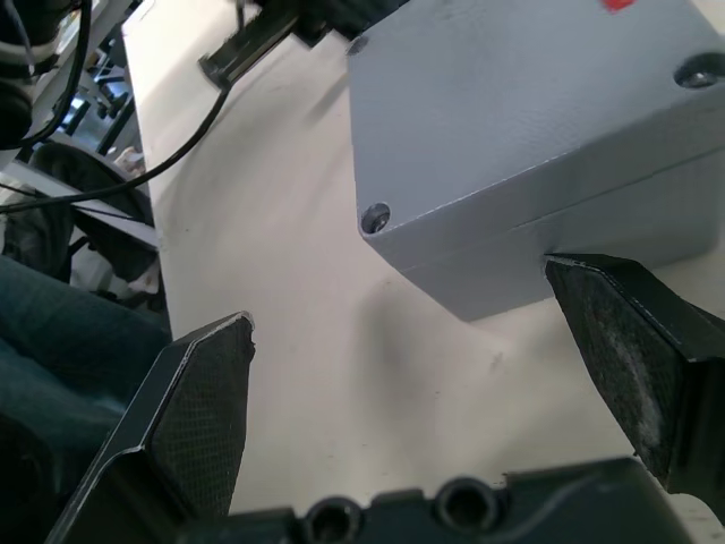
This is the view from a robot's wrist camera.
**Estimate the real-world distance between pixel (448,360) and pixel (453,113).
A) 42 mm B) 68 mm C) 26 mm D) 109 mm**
B)

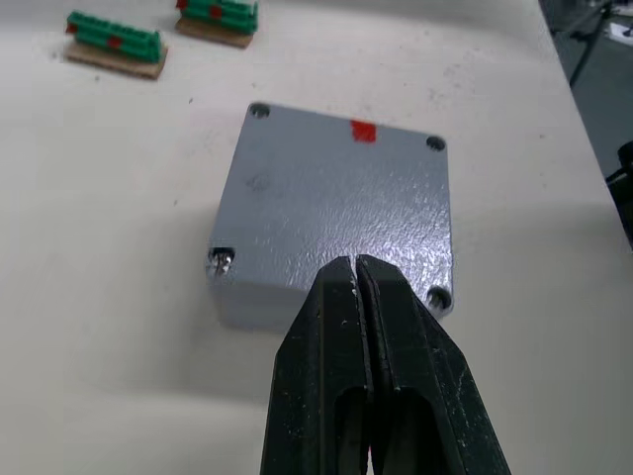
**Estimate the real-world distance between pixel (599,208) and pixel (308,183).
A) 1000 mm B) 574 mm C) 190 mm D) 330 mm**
C)

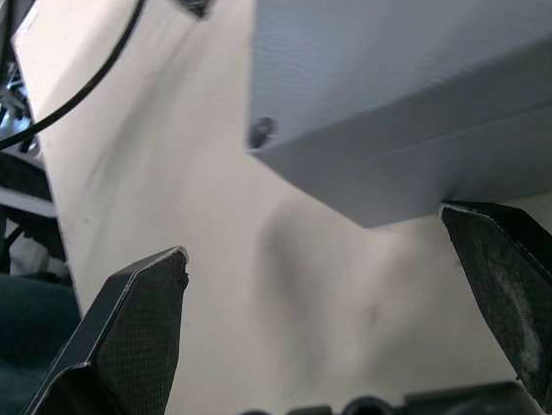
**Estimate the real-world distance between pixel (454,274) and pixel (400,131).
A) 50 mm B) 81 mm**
A)

